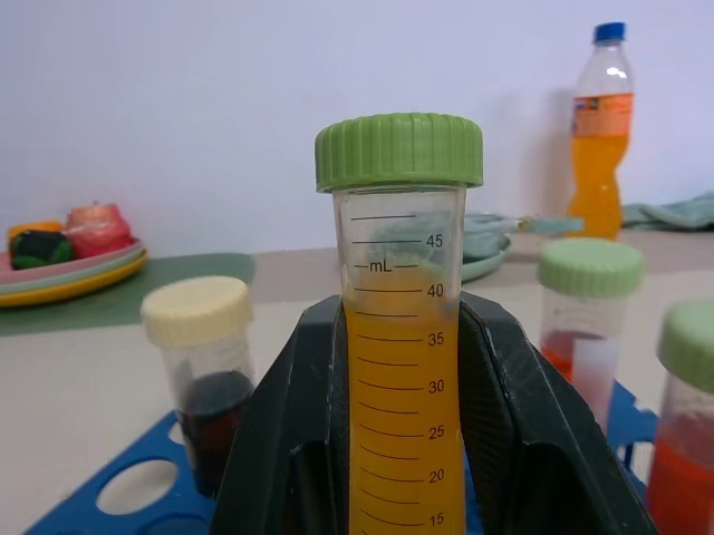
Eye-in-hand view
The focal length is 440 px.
| the green cap at column 399, row 153 depth value (centimeters) | 8 |
| the green cap at column 399, row 153–the point at column 654, row 503 distance (centimeters) | 13 |
| additional distance the point at column 617, row 76 beyond the point at column 317, row 368 (centimeters) | 41 |
| the point at column 199, row 379 depth estimate (centimeters) | 15 |
